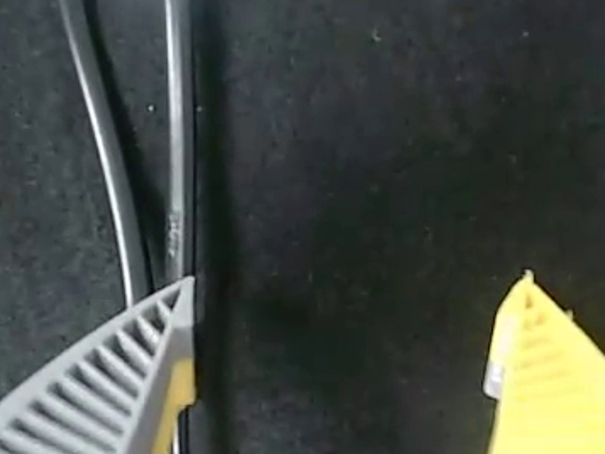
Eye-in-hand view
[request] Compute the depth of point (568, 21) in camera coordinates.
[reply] about 0.118 m
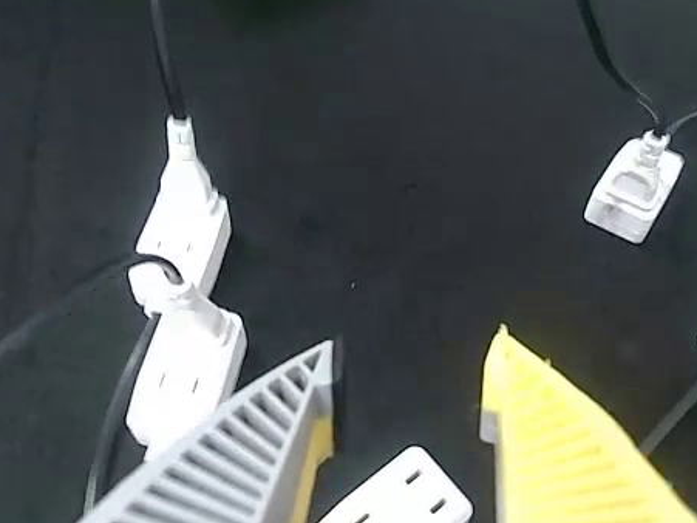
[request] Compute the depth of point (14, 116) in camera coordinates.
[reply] about 0.355 m
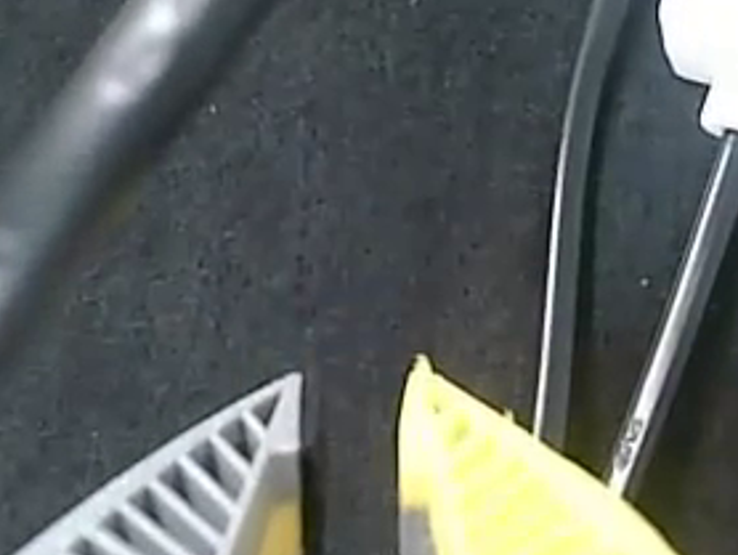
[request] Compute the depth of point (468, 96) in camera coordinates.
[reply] about 0.167 m
